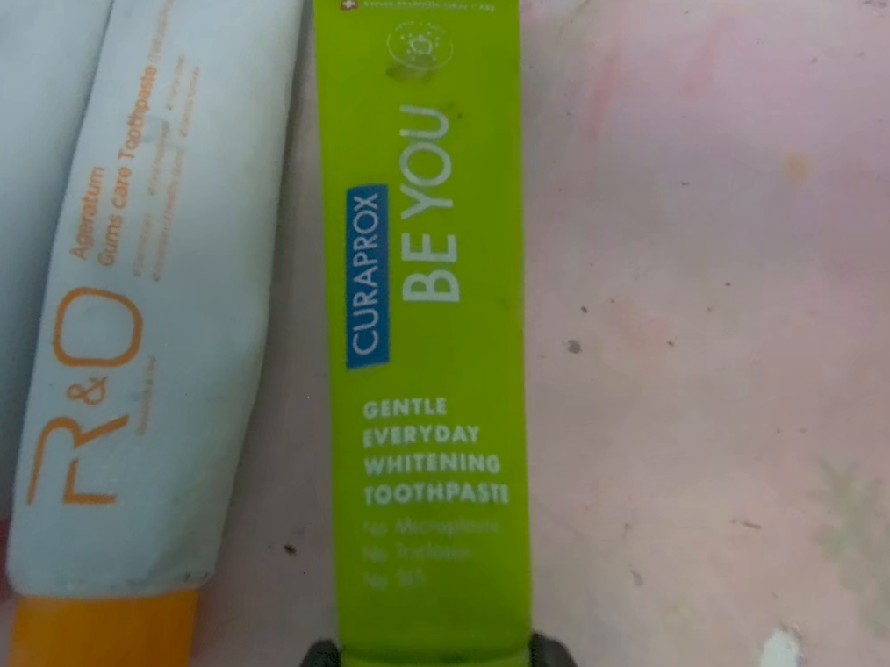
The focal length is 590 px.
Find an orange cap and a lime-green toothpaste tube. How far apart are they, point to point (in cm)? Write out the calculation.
Orange cap: at (99, 655), depth ≈ 9.4 cm
Lime-green toothpaste tube: at (415, 37), depth ≈ 10.5 cm
Difference across the image ≈ 10.9 cm
Depth difference = 10.5 - 9.4 = 1.1 cm
Total distance = √(difference across the image² + depth difference²) = √(10.9² + 1.1²) = 11.0 cm
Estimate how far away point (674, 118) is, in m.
0.15
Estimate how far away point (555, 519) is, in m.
0.13
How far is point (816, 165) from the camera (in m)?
0.15
